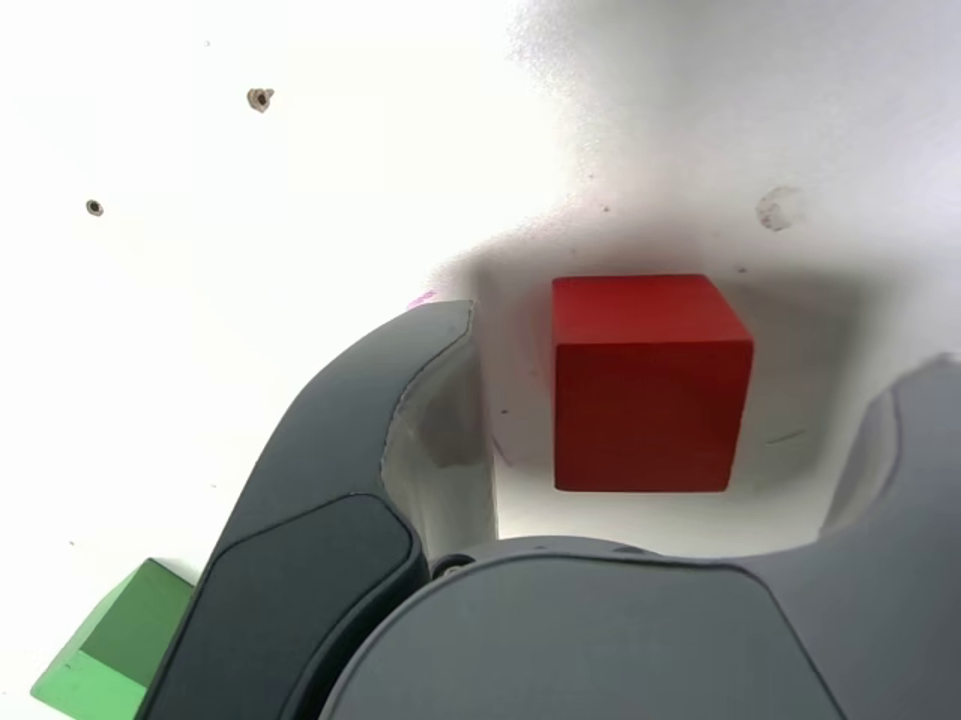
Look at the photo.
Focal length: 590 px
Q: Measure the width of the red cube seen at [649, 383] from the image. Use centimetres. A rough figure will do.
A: 4 cm
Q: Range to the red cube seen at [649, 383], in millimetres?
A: 123 mm
